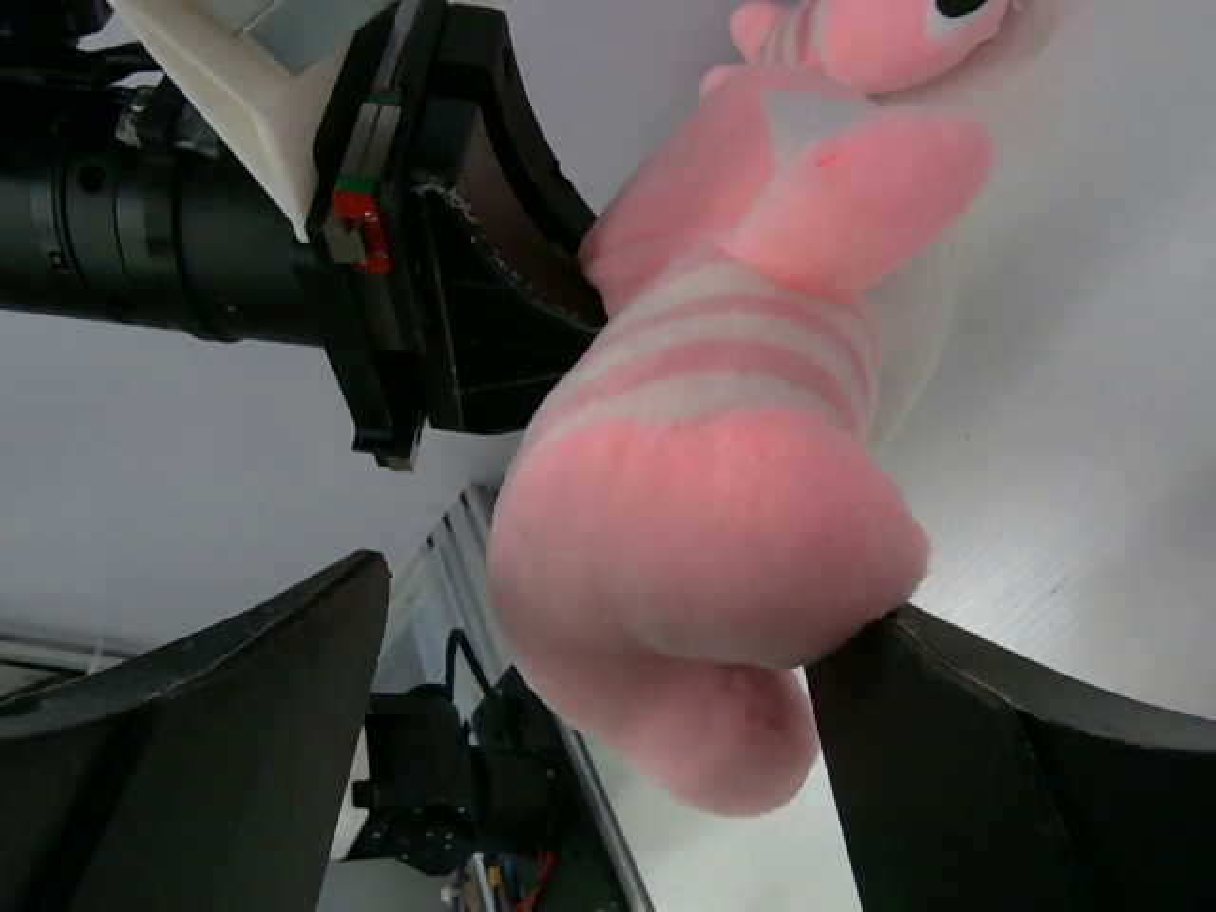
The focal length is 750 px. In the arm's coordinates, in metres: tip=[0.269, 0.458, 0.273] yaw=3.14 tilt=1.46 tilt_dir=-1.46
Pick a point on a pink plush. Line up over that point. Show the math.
Pink plush: at (871, 46)
Where the gripper would land: (1036, 736)
Offset right in the picture: about 0.039 m (as if seen from straight overhead; perspective puts the point's pixel left of the landing spot)
Offset up in the picture: about 0.363 m
Picture right, in the arm's axes = (cos(yaw), sin(yaw)) = (cos(3.14), sin(3.14)) = (-1.000, 0.002)
Picture up, in the arm's axes = (-sin(yaw), cos(yaw)) = (-0.002, -1.000)
Move = offset right * picture right + offset up * picture up = 0.039 * (-1.000, 0.002) + 0.363 * (-0.002, -1.000) = (-0.040, -0.363) m
New position = tip + move = (0.269, 0.458) + (-0.040, -0.363) = (0.229, 0.095) m
Length of the move = sqrt((-0.040)^2 + (-0.363)^2) = 0.365 m
Lined up before moving (within 0.02 m)? 0.365 >= 0.02, so no
